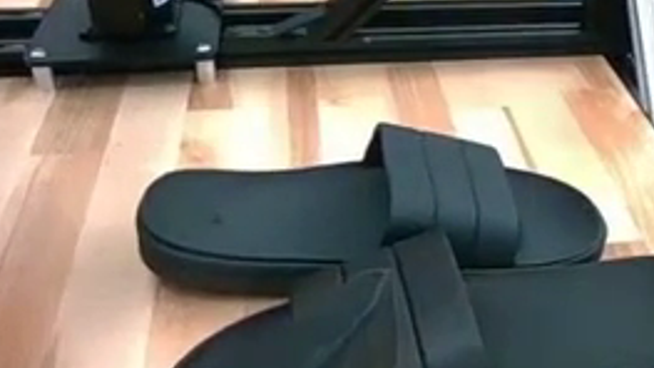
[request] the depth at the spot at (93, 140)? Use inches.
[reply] 22.1 in.
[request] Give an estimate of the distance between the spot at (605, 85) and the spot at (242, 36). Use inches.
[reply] 11.1 in.
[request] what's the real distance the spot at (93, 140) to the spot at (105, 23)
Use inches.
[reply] 4.0 in.
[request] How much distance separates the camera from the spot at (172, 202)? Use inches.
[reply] 17.4 in.
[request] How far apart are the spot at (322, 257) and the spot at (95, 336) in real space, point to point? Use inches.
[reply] 4.4 in.
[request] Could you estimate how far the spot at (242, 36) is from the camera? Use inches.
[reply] 25.2 in.
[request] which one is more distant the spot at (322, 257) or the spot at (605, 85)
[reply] The spot at (605, 85).
